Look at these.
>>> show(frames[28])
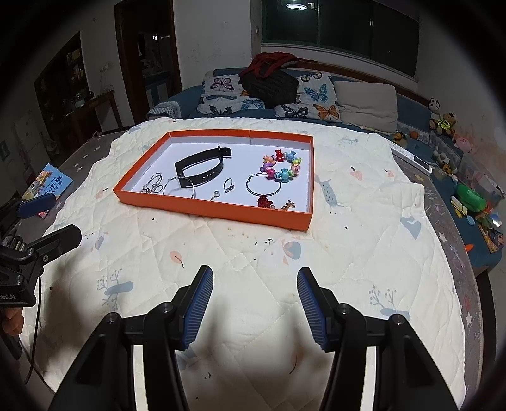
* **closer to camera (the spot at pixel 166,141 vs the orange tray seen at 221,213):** orange tray seen at 221,213
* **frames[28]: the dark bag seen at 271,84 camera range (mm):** 1262
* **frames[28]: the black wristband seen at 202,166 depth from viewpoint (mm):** 308
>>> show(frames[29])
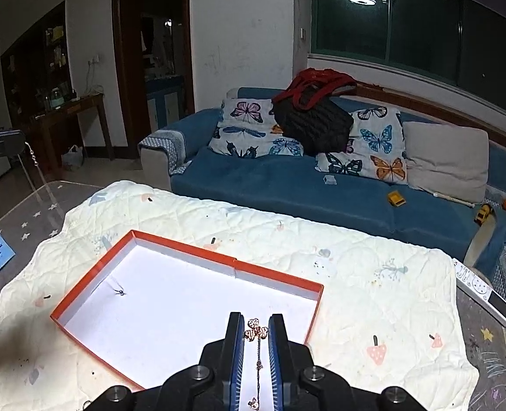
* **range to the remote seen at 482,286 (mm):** 296
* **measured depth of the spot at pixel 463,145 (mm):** 1188
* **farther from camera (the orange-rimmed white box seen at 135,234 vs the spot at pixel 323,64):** spot at pixel 323,64
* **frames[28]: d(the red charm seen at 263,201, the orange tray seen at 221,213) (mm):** 58
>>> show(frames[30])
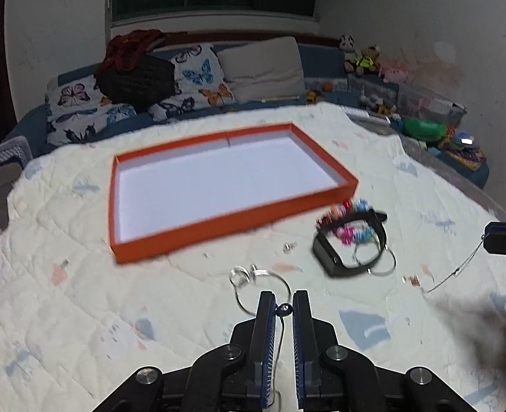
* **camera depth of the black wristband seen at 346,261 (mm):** 269
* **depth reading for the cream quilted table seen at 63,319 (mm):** 206
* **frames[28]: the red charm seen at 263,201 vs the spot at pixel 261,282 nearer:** spot at pixel 261,282
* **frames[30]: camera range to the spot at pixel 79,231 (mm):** 300
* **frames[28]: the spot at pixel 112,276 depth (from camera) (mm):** 182
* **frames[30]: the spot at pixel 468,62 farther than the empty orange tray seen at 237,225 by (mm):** 888
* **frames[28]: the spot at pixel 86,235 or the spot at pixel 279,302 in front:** spot at pixel 279,302
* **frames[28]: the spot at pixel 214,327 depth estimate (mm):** 150
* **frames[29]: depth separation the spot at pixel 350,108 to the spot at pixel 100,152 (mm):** 1129
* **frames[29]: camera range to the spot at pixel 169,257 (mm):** 367
